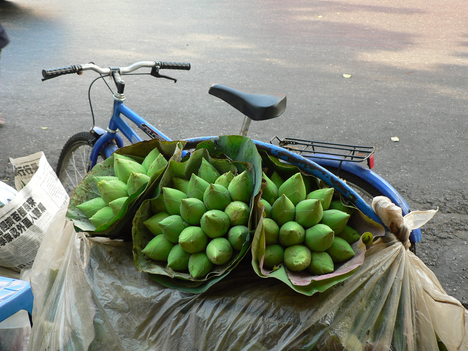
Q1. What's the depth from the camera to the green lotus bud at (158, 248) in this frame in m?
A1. 1.06 m

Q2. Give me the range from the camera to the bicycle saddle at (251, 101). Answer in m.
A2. 1.57 m

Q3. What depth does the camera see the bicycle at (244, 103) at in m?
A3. 1.58 m

